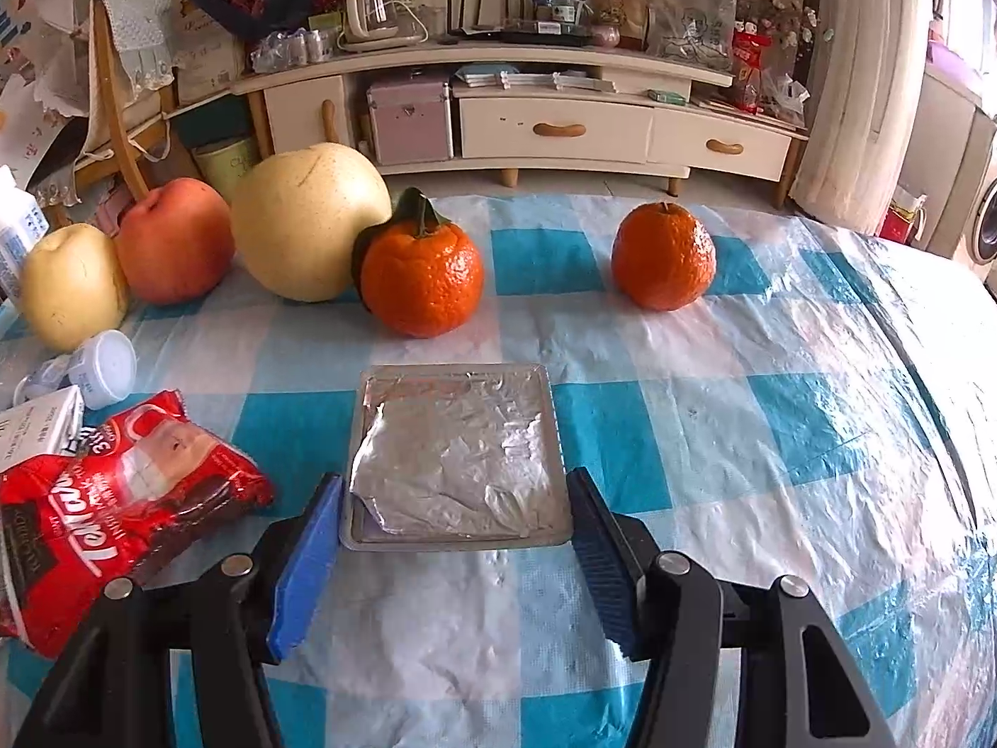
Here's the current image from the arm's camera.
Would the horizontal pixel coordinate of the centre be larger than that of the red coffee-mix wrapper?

Yes.

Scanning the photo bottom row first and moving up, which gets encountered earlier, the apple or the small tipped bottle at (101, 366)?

The small tipped bottle.

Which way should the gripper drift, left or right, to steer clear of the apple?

Right.

